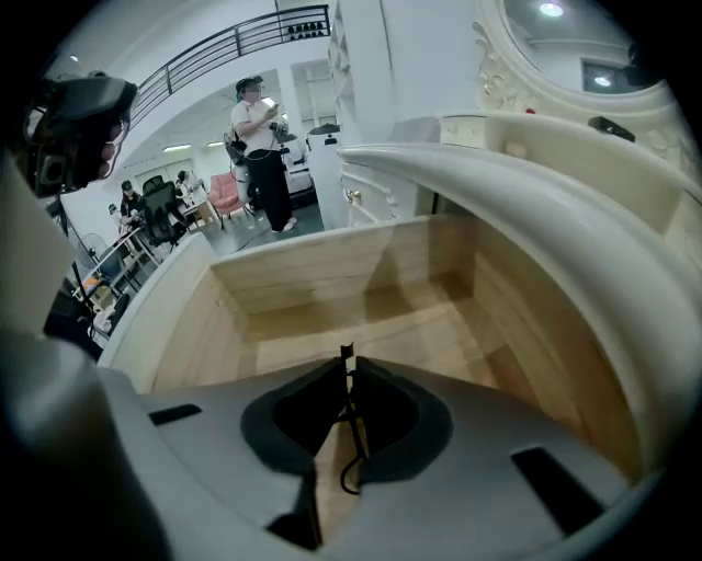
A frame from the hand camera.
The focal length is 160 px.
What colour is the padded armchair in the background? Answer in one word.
Pink
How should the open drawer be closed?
Push it in slowly and evenly
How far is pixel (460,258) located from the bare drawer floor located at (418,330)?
9.3 cm
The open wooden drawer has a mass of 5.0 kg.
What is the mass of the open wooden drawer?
The open wooden drawer has a mass of 5.0 kg.
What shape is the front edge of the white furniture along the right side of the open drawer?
Curved and rounded
